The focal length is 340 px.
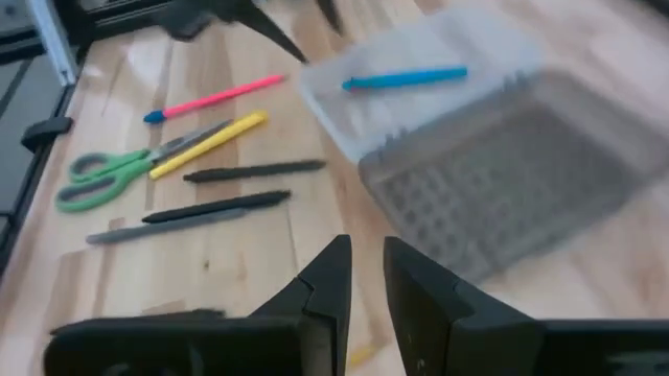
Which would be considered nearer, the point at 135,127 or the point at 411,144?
the point at 411,144

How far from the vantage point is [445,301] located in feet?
0.211

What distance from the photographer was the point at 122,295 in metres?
0.284

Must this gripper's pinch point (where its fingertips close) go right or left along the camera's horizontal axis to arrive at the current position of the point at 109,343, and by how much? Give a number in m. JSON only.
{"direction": "left", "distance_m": 0.034}

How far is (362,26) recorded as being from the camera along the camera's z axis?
45.4 cm

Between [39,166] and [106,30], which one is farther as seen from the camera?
[106,30]

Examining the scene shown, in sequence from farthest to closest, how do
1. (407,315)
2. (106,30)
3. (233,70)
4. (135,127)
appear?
1. (106,30)
2. (233,70)
3. (135,127)
4. (407,315)

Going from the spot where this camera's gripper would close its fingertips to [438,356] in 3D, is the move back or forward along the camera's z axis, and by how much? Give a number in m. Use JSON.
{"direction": "back", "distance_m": 0.045}

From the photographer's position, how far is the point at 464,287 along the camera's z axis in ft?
0.230

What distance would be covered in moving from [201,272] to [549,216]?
0.285m

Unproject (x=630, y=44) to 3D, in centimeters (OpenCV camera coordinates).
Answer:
(31.6, -15.7, 36.0)

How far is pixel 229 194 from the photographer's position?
32.7 cm

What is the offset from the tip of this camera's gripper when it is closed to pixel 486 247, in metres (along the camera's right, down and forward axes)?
(0.105, 0.025, 0.149)

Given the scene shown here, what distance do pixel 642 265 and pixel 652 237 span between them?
0.087 ft

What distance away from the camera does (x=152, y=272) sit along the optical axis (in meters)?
0.292

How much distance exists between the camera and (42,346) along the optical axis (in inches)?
10.58

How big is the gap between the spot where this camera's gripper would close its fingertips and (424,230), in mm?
175

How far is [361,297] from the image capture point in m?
0.253

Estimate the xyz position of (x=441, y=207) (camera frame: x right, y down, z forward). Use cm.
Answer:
(8.8, 1.4, 28.1)

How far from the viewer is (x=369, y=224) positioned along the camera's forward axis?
0.287 metres

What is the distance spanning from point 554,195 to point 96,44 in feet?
2.202

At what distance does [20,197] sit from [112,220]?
132 millimetres

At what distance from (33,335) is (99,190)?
0.473ft

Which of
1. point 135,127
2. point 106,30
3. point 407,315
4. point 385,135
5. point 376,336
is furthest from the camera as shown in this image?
point 106,30

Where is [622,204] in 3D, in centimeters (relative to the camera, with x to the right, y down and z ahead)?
(22.1, 1.1, 25.8)

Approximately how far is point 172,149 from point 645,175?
1.439 feet

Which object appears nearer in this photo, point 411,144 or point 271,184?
point 411,144
